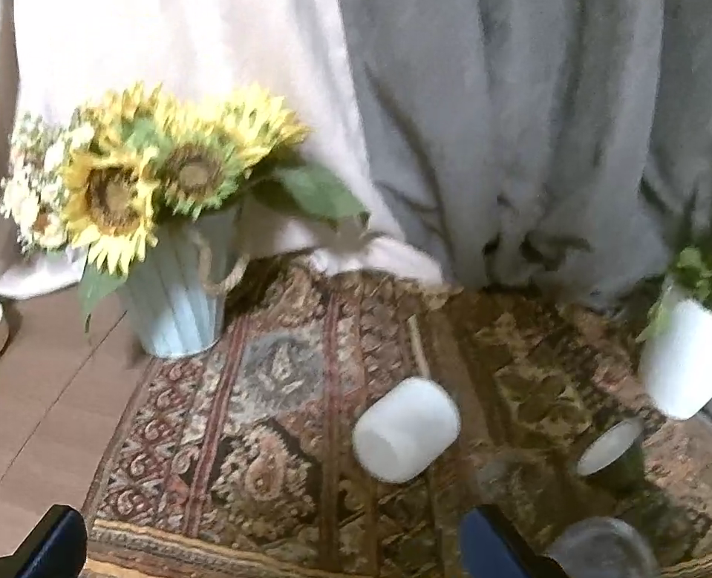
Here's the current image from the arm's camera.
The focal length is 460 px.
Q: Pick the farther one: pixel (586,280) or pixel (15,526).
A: Pixel (586,280).
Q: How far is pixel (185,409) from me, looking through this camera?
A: 15.2 inches.
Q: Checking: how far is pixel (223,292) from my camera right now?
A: 16.9 inches.
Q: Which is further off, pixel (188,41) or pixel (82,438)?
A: Pixel (188,41).
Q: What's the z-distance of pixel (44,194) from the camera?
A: 11.0 inches.
